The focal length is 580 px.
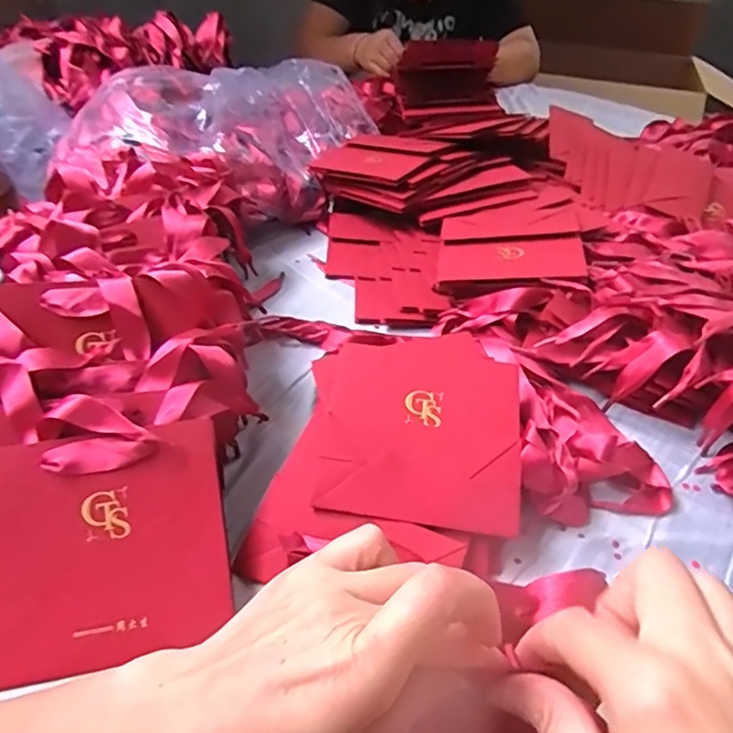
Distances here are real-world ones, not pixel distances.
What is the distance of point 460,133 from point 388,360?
1.436ft

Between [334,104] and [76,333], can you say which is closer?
[76,333]

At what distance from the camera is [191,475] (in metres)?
0.363

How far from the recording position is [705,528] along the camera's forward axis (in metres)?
0.420

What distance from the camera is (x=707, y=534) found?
416 millimetres

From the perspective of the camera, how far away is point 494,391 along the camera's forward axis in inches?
17.30

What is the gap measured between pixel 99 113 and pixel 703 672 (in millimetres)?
754

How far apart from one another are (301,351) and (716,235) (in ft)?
1.424

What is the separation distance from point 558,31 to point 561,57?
21.65 inches

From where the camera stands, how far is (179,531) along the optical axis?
1.187 ft

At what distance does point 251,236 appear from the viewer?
69.2cm

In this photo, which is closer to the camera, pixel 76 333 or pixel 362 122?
pixel 76 333

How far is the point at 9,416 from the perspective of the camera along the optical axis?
370 mm

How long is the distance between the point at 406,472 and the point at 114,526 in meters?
0.190

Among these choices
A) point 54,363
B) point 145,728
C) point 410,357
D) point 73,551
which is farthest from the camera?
point 410,357

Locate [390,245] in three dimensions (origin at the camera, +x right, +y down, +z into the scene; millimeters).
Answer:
(28, -140, 685)

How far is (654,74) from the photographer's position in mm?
1743

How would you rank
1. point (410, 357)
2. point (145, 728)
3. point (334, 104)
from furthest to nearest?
point (334, 104) > point (410, 357) > point (145, 728)

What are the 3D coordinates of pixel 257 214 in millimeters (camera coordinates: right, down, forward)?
(-126, -174, 677)

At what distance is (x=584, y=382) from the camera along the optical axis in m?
0.525

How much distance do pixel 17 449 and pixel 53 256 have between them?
0.182 meters

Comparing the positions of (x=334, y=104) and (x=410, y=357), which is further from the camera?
(x=334, y=104)

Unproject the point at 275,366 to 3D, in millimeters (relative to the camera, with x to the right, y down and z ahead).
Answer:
(-86, 1, 552)
